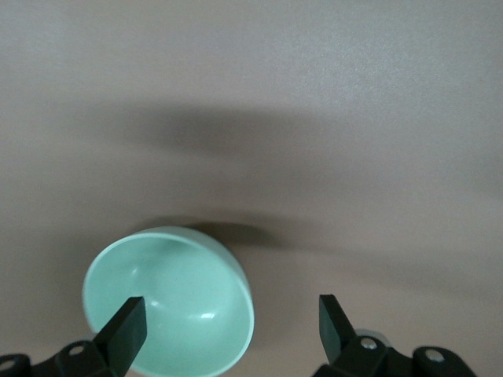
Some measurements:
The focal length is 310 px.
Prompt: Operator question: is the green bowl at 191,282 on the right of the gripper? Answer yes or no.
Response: No

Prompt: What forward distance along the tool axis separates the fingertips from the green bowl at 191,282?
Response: 109 millimeters ahead.

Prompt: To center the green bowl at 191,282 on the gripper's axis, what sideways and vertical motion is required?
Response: Go 45 millimeters left and 37 millimeters down.

